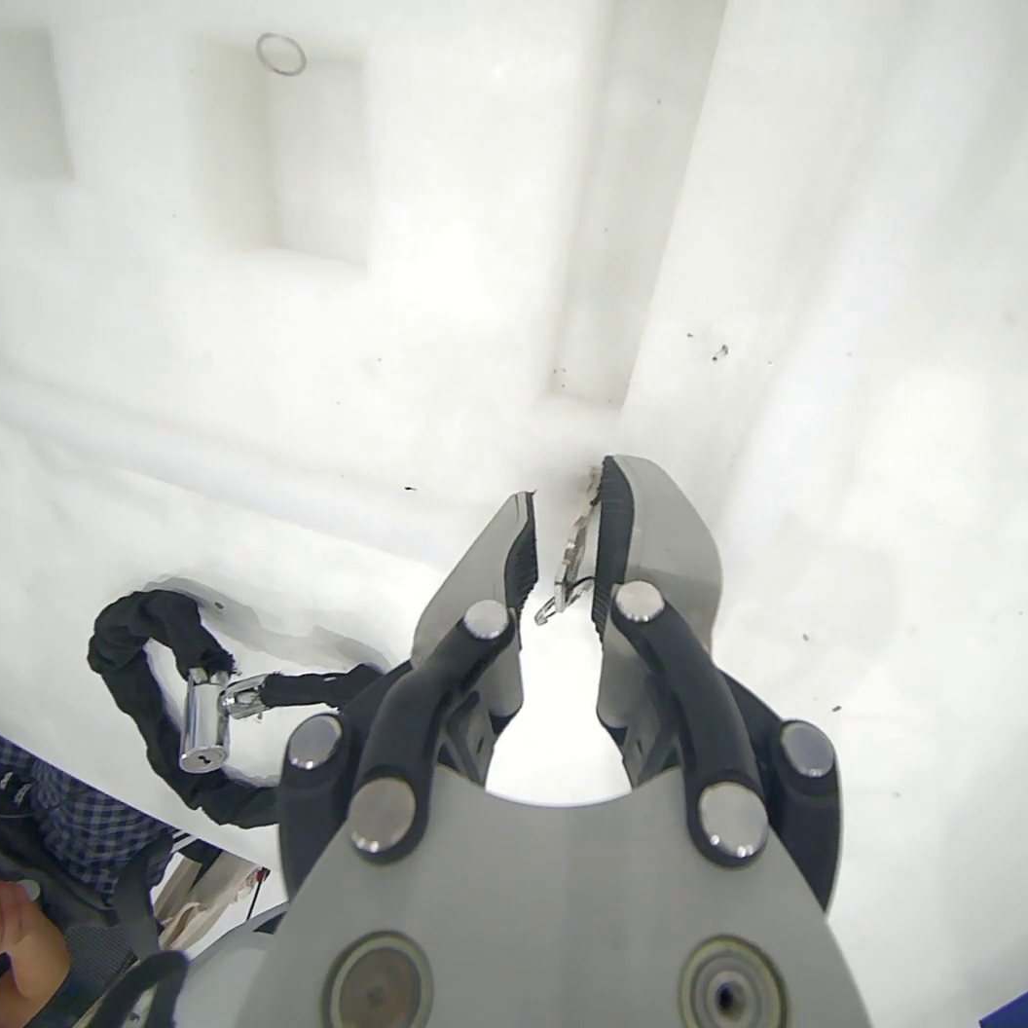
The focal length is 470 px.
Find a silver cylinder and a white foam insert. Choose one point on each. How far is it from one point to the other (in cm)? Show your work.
Silver cylinder: pixel (205, 722), depth: about 19.5 cm
White foam insert: pixel (889, 273), depth: about 9.3 cm
Offset in the image plane: about 26.7 cm
Depth offset = 19.5 - 9.3 = 10.2 cm
Straight-line distance = sqrt(offset in the image plane^2 + depth offset^2) = sqrt(26.7^2 + 10.2^2) = 28.6 cm
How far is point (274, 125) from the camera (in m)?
0.113
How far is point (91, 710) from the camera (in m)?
0.327
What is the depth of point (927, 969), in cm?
24.7
